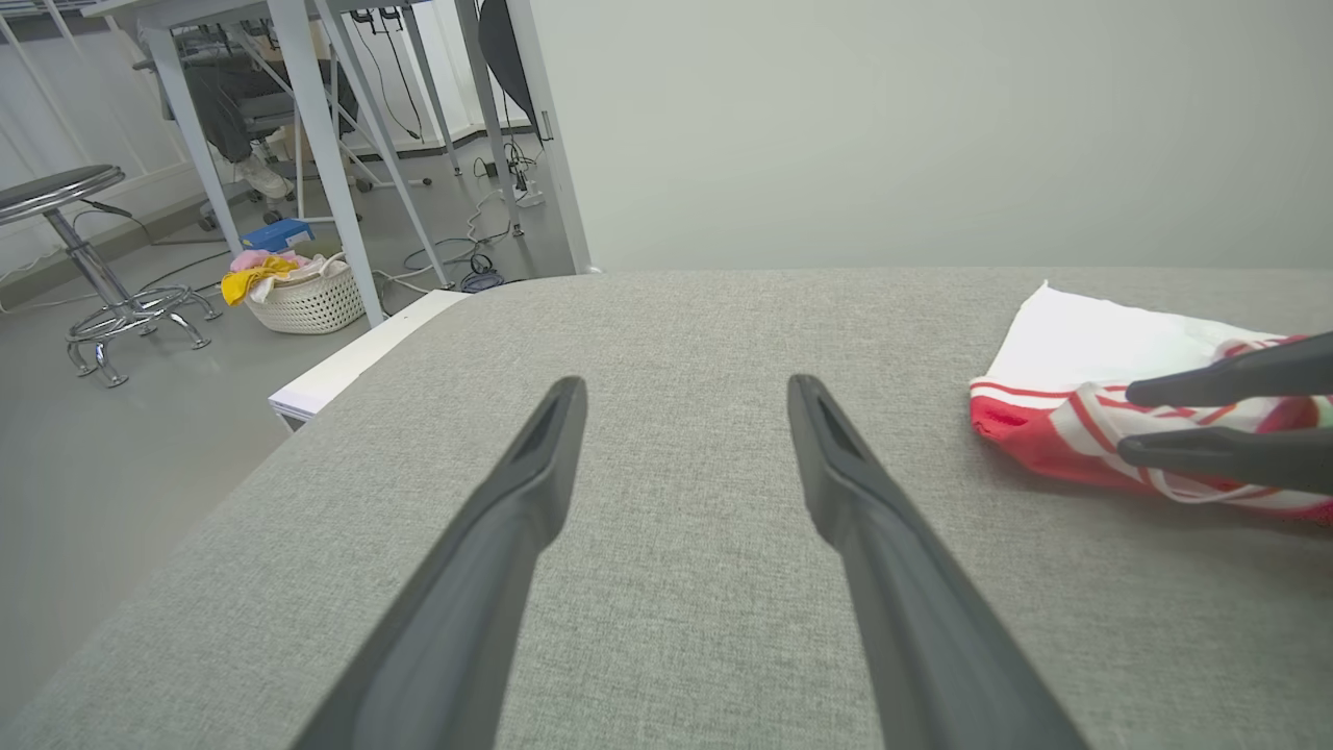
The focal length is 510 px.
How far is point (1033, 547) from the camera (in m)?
0.182
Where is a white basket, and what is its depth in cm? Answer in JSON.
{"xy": [312, 305], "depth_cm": 117.6}
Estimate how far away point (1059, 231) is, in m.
0.554
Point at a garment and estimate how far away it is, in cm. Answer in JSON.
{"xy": [275, 267], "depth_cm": 122.0}
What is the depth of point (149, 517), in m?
0.812
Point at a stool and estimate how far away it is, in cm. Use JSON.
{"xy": [131, 310], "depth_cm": 125.8}
